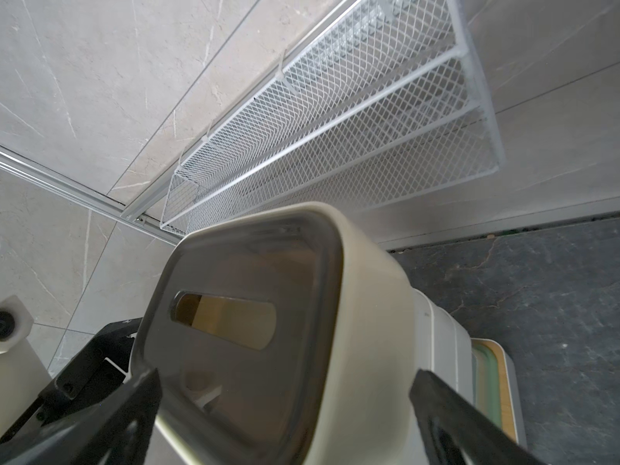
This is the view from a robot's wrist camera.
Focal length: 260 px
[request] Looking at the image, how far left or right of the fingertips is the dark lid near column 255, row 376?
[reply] 1.5 centimetres to the left
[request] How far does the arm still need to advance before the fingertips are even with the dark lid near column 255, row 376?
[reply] Roughly 1.1 centimetres
